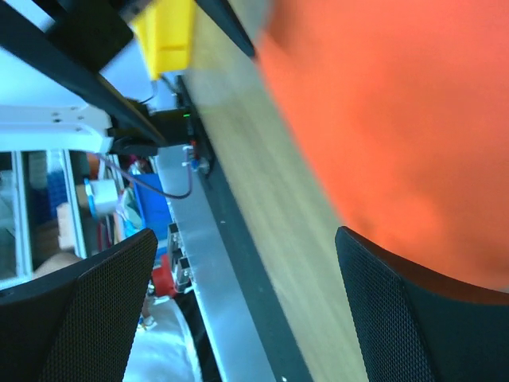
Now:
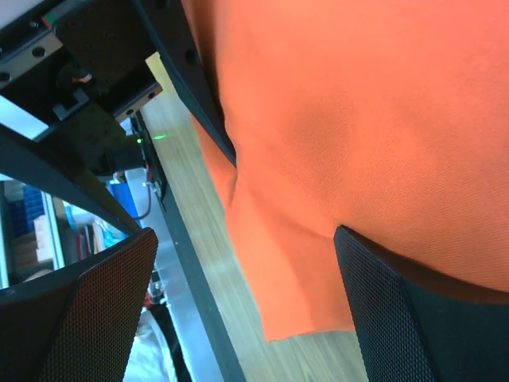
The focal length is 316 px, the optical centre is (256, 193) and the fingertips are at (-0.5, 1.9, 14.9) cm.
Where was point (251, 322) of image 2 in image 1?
[327, 297]
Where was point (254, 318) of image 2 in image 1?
[332, 292]
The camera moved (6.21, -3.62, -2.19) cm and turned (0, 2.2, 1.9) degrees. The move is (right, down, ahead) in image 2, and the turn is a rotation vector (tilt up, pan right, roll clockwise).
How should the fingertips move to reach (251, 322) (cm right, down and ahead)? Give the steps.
Same point in image 1: (327, 297)
Lens distortion: small
Corrected for the turn = (327, 297) rotated by (0, -2.2, -1.9) degrees = (318, 294)
Parallax in x = 318 − 251 = 67 px
Pixels from centre = 318 − 256 = 62 px
Depth = (focal length × move right − pixels from centre × move ahead) ÷ parallax = (316 × 6.21 − 62 × (-2.19)) ÷ 67 = (1962.36 − (-135.78)) ÷ 67 = 2098.14 ÷ 67 = 31.3 cm
Right of the camera ≈ -0.4 cm
Down from the camera ≈ 12.9 cm
Offset = (right, down, depth) − fingertips = (-0.4, 12.9, 31.3) − (-0.5, 1.9, 14.9) = (0.1, 11.0, 16.4) cm
Is that point where the fingertips would close? no
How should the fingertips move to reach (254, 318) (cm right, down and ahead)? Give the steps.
Same point in image 1: (332, 292)
Lens distortion: small
Corrected for the turn = (332, 292) rotated by (0, -2.2, -1.9) degrees = (322, 289)
Parallax in x = 322 − 254 = 68 px
Pixels from centre = 322 − 256 = 66 px
Depth = (focal length × move right − pixels from centre × move ahead) ÷ parallax = (316 × 6.21 − 66 × (-2.19)) ÷ 68 = (1962.36 − (-144.54)) ÷ 68 = 2106.9 ÷ 68 = 31.0 cm
Right of the camera ≈ -0.2 cm
Down from the camera ≈ 12.4 cm
Offset = (right, down, depth) − fingertips = (-0.2, 12.4, 31.0) − (-0.5, 1.9, 14.9) = (0.3, 10.5, 16.1) cm
Is that point where the fingertips would close? no
